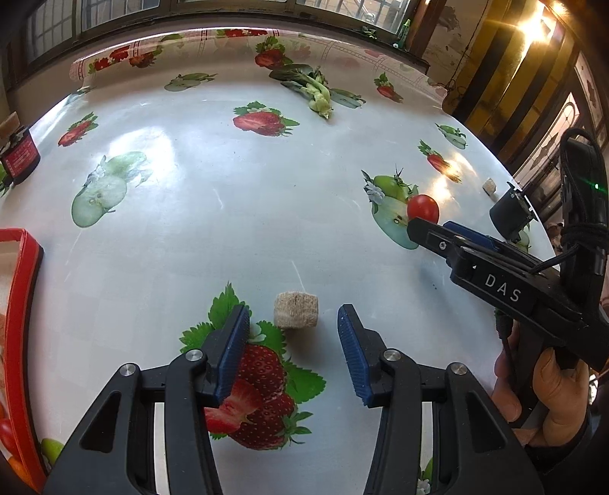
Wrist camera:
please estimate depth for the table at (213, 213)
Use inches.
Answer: About 6.2in.
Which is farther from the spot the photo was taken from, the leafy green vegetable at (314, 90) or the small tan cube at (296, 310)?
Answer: The leafy green vegetable is the farther one.
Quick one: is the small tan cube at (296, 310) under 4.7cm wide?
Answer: yes
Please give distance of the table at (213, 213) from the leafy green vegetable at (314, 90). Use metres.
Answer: Roughly 0.246m.
